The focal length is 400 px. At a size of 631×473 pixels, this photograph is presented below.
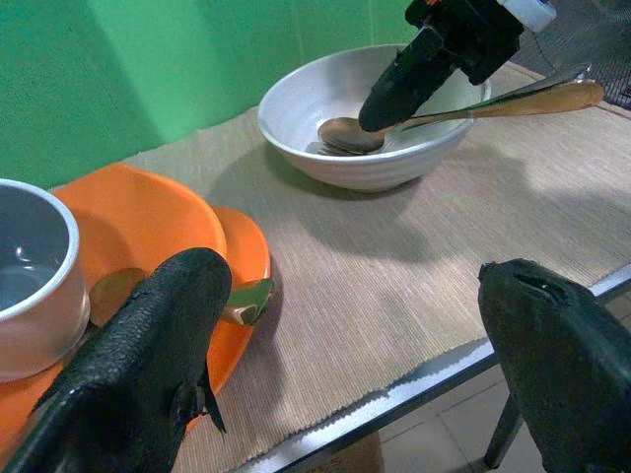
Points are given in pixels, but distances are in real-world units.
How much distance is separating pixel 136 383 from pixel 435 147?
0.664ft

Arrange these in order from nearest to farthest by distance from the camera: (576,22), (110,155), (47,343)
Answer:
1. (47,343)
2. (110,155)
3. (576,22)

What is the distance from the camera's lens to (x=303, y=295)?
23.5 cm

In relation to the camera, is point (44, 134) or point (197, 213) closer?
point (197, 213)

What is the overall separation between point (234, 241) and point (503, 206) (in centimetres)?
17.1

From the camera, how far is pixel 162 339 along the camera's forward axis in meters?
0.065

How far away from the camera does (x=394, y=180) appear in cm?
25.1

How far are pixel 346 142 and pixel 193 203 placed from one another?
0.141 meters

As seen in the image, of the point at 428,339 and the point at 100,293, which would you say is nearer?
the point at 428,339

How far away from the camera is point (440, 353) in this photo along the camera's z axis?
19.5 centimetres

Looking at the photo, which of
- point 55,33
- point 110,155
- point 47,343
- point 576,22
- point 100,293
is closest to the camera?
point 47,343

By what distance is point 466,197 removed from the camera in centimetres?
26.6

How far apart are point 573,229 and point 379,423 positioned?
6.18 inches

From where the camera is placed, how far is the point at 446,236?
0.246 meters

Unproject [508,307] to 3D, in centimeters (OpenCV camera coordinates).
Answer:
(4.1, 1.5, 8.6)

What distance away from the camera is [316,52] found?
39.5cm

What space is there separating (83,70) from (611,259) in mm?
399

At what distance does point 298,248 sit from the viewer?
0.860ft

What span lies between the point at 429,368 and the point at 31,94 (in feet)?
1.197

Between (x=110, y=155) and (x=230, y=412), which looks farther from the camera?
(x=110, y=155)

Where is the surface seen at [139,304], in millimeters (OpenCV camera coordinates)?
(-30, 12, 68)

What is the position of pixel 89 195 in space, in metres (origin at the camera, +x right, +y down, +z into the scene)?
(-0.147, -0.026, 0.257)

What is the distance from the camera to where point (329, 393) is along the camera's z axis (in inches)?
7.56
